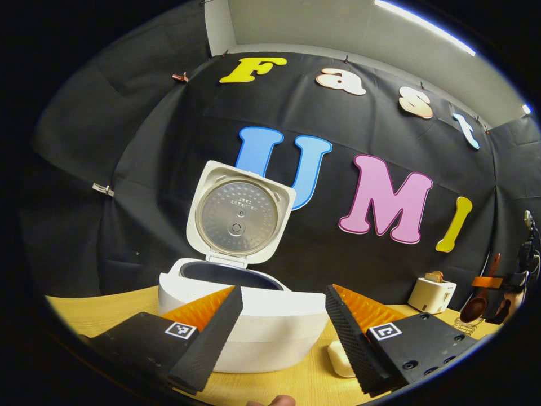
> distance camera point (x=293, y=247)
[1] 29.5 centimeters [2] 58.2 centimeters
2
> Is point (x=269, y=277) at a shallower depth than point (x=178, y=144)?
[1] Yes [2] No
1
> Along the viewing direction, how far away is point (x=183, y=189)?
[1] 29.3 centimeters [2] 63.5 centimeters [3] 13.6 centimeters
2
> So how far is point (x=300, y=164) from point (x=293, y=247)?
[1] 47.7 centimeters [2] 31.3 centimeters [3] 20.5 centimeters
2
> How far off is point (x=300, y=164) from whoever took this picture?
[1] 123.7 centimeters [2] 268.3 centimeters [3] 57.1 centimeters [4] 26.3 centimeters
3
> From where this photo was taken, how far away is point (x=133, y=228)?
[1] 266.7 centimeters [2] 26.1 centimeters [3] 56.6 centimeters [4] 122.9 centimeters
3
